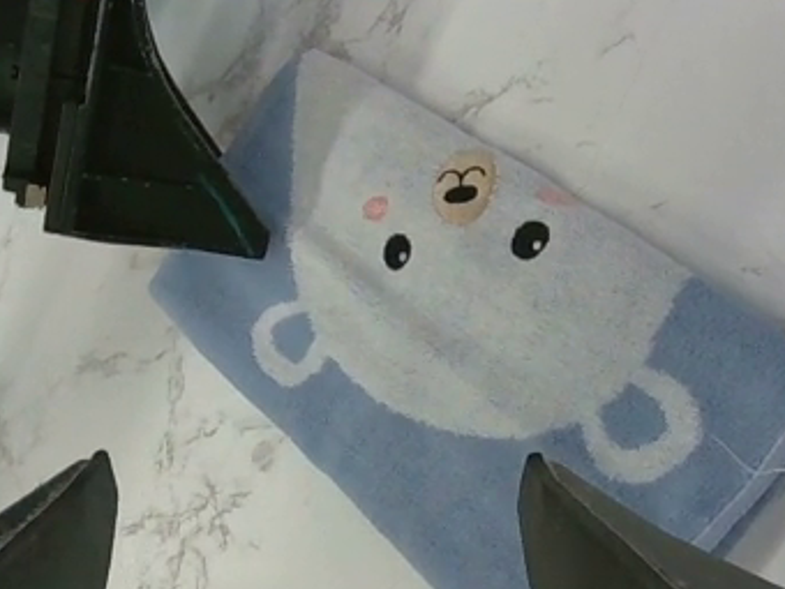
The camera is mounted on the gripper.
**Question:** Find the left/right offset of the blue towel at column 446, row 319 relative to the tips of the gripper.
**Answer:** right by 4.6 cm

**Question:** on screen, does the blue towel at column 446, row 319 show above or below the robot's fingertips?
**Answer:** above

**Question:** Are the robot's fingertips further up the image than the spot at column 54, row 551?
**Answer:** yes

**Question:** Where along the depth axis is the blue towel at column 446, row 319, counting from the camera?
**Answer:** 32.3 cm

